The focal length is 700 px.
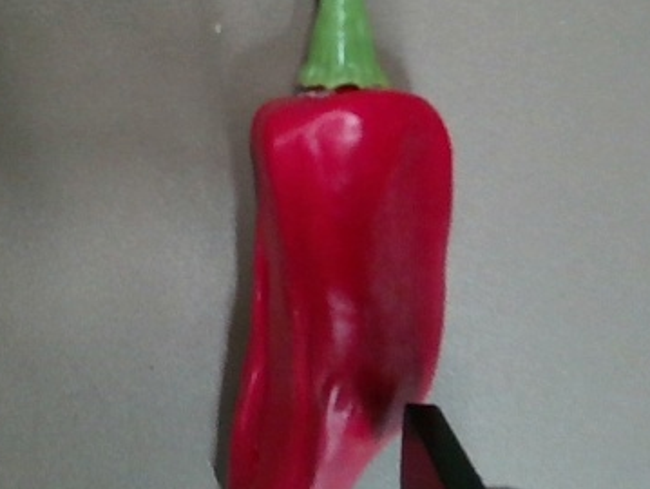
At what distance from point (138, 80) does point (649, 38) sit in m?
0.116

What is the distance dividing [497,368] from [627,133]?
0.226 ft

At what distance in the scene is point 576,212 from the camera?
0.181 m

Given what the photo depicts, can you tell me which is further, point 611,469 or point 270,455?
point 611,469

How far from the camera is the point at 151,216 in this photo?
6.28 inches

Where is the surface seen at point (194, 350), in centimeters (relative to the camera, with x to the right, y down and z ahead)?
(-3.3, 2.6, 17.7)

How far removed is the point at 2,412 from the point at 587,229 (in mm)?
154

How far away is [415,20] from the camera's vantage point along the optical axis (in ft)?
0.500

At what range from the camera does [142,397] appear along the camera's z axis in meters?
0.180

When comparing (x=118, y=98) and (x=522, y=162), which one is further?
(x=522, y=162)

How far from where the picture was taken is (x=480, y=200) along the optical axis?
0.174 m

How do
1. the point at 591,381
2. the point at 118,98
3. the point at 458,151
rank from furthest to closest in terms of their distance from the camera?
the point at 591,381
the point at 458,151
the point at 118,98

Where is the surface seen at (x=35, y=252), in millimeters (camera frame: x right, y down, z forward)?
(-67, 2, 158)

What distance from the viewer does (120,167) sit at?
15.3 centimetres

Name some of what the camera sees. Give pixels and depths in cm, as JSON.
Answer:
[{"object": "chili", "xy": [344, 317], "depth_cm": 14.3}]

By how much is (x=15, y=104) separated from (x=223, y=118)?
45 mm

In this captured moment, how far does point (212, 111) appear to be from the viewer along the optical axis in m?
0.152

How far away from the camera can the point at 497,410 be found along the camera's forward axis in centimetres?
20.3
